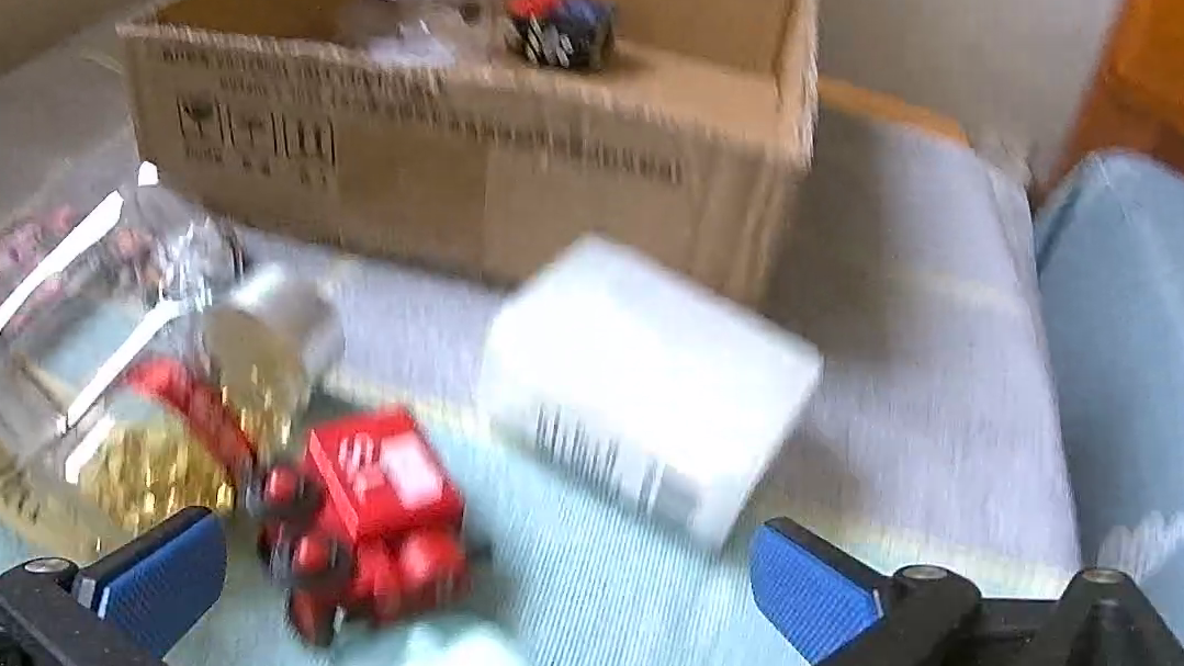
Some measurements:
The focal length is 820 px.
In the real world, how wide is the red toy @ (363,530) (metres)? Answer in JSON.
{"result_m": 0.050}
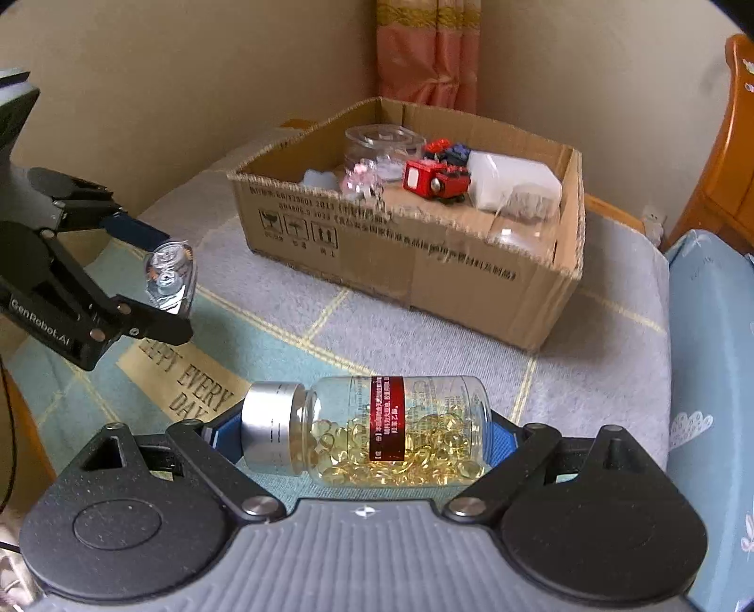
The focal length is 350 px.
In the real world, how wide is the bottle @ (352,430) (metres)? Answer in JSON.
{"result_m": 0.038}
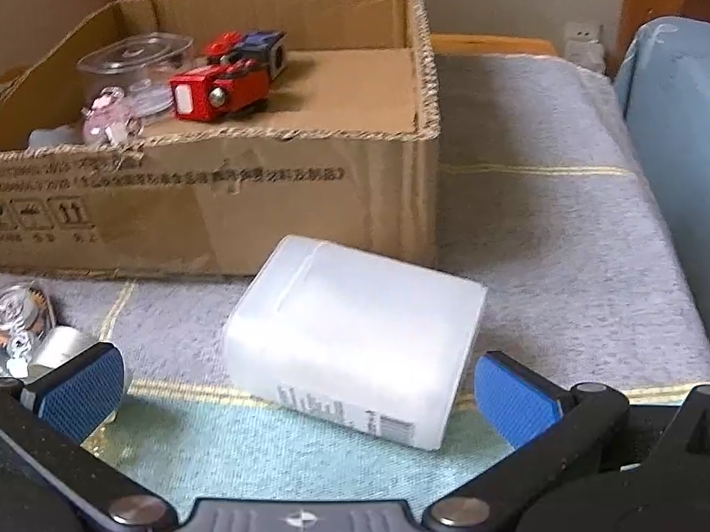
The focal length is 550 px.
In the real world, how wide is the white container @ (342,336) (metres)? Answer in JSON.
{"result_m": 0.082}
